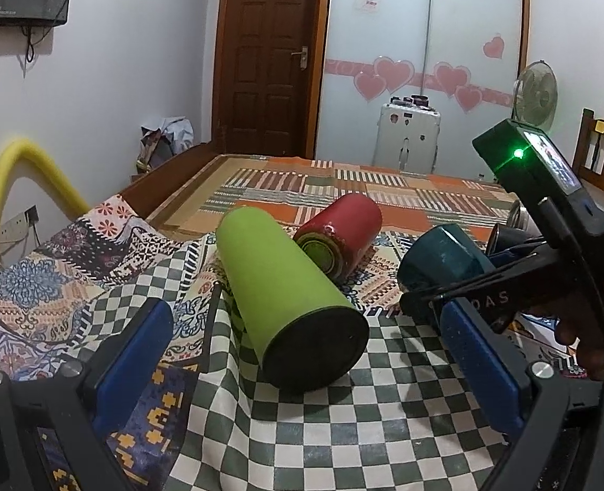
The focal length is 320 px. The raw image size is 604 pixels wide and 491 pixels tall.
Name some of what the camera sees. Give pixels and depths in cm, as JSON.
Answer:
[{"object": "lime green bottle", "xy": [291, 301], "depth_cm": 17.3}, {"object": "suitcase", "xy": [408, 138], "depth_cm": 175.3}, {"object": "fan", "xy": [536, 91], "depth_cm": 138.9}]

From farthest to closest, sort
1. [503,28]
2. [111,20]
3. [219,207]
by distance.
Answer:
[503,28] > [111,20] > [219,207]

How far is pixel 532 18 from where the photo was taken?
4.893 feet

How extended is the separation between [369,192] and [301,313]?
3.269 ft

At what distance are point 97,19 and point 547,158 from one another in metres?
1.69

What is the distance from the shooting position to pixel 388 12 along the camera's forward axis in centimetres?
171.4

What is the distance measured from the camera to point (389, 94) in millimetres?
1994

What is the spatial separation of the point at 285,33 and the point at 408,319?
2788 millimetres

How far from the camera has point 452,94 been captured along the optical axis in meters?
1.94

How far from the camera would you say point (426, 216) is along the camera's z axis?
95.4cm

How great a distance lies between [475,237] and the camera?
2.781 feet

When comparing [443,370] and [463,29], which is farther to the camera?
[463,29]

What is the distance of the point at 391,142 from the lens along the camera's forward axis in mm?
1795

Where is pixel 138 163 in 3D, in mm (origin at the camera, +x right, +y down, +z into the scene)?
(-993, -469, 1735)

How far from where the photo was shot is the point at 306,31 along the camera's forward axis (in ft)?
7.56

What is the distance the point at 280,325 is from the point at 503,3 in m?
2.69

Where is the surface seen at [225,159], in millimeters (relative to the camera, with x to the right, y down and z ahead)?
(-335, -370, 1346)

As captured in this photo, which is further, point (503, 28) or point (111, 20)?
point (503, 28)
